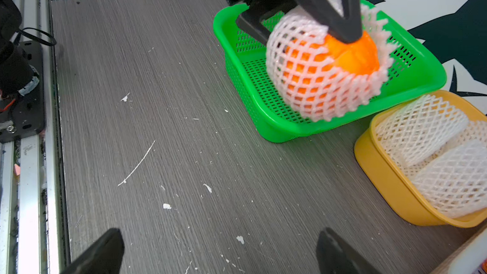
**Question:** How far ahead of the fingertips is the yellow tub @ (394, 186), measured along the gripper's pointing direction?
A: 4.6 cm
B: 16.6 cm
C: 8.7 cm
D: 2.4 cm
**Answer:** B

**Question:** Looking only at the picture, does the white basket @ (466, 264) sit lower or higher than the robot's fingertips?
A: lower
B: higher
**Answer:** A

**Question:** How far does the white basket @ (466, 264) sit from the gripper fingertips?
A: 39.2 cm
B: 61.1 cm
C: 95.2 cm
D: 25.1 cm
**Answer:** D

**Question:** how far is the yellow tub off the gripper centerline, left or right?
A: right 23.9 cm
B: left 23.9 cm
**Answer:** A

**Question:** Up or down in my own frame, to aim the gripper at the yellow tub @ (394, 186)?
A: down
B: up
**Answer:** A

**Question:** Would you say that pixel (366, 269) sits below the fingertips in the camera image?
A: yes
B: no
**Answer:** A

